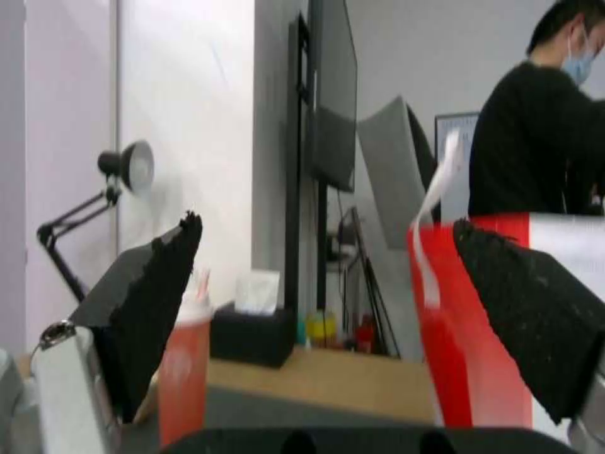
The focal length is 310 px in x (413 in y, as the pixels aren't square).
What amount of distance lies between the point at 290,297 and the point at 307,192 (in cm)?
41.3

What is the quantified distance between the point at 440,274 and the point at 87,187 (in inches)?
49.57

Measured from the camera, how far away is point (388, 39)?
3175mm

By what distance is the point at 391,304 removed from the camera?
3250mm

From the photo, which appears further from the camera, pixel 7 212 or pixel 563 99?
pixel 7 212

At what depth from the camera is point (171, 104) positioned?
3.472 ft

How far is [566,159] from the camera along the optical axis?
1.033 m

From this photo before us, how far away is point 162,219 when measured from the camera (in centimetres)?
107.3

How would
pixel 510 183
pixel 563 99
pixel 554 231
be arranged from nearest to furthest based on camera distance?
pixel 554 231 < pixel 563 99 < pixel 510 183

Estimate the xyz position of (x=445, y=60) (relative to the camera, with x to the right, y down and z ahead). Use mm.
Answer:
(1407, -1239, 3010)

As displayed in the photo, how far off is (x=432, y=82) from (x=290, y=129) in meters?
2.543

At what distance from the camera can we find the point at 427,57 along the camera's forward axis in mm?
3062

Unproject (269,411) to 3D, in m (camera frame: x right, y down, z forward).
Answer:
(-0.069, 0.276, 0.605)

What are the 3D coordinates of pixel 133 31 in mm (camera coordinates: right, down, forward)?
(-616, -530, 1093)

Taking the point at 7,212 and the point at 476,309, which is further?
the point at 7,212

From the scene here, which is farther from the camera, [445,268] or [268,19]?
[268,19]

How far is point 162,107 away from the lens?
1068mm

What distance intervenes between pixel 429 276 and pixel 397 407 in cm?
39.0

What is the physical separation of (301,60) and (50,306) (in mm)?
1179

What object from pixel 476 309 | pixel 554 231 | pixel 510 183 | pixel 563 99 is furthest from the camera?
pixel 510 183

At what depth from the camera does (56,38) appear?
1137mm

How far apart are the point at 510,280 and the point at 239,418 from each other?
0.587 meters

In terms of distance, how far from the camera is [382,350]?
2.843m
